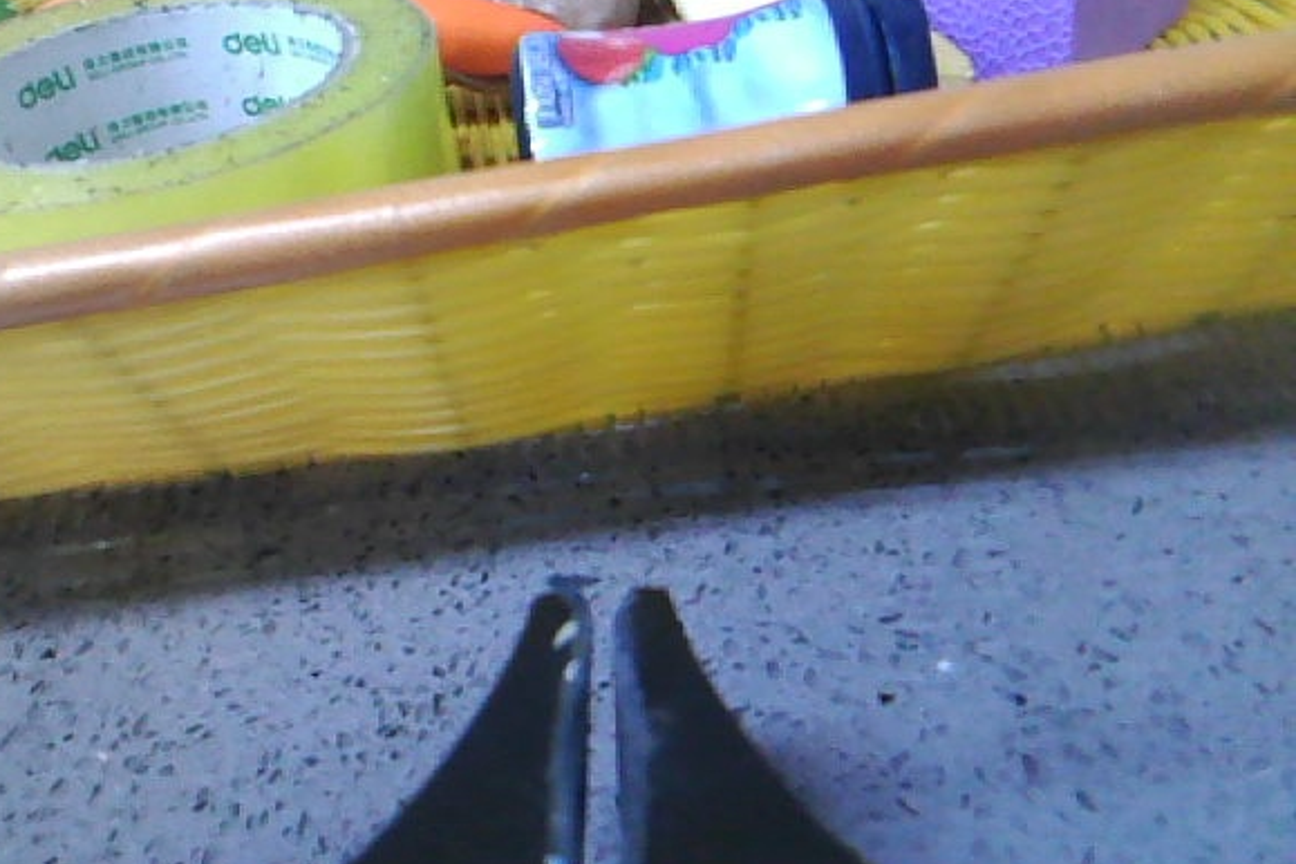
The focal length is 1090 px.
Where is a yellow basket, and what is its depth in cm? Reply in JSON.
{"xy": [1059, 209], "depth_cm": 14.4}
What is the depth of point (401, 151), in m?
0.197
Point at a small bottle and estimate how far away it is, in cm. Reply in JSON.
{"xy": [811, 52], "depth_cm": 20.4}
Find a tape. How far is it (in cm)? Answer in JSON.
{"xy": [209, 97], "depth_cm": 25.7}
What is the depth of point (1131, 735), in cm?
14.7
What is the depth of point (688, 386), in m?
0.175
